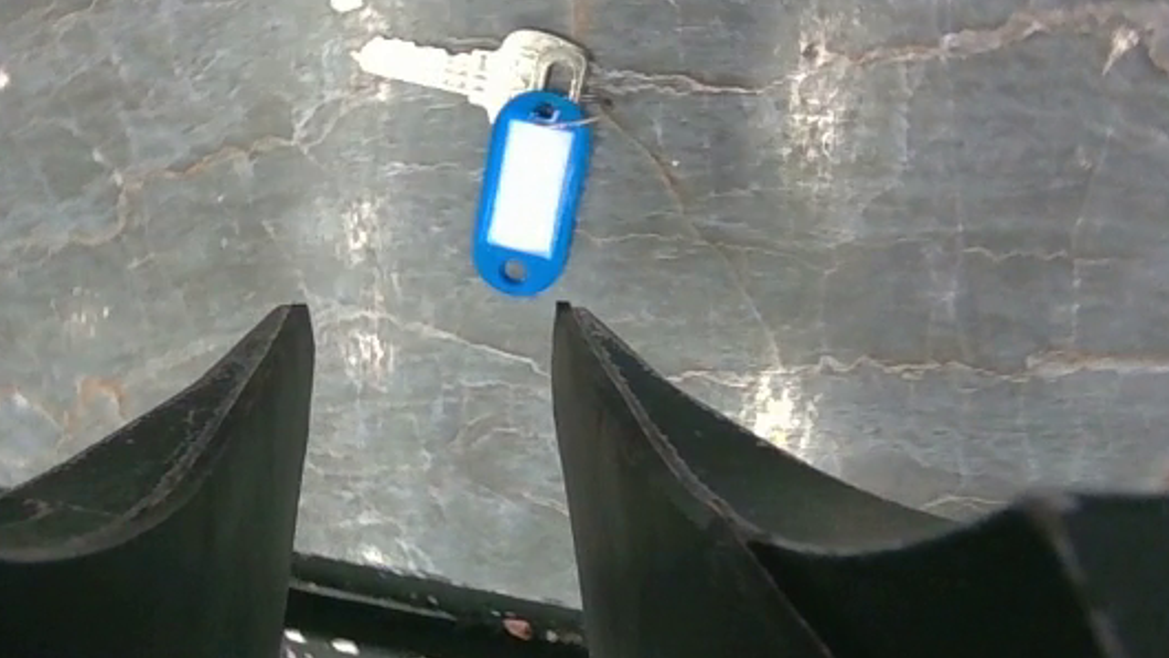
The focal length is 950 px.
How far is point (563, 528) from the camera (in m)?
0.240
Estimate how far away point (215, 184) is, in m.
0.239
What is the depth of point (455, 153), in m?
0.221
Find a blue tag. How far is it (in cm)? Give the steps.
Location: (534, 149)
Endpoints: (513, 295), (549, 93)
Size in pixels = sqrt((549 - 513)^2 + (295 - 93)^2) = 205 px
True size ≈ 4.8 cm
Distance = focal length * true size / size in pixels = 950 * 4.8 / 205 = 22.2 cm
